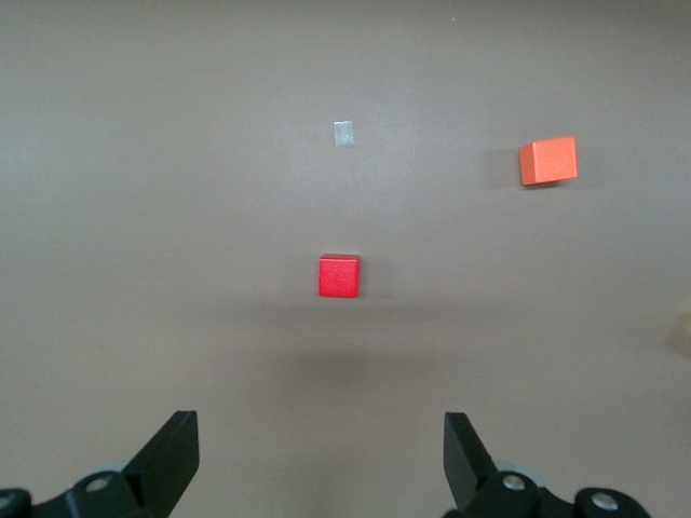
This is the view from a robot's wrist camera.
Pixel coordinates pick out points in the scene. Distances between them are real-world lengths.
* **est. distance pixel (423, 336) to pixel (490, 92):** 33 centimeters
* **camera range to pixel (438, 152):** 54 centimeters
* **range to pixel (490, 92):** 53 centimeters
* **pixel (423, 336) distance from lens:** 57 centimeters
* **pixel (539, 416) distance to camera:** 58 centimeters
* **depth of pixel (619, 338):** 56 centimeters
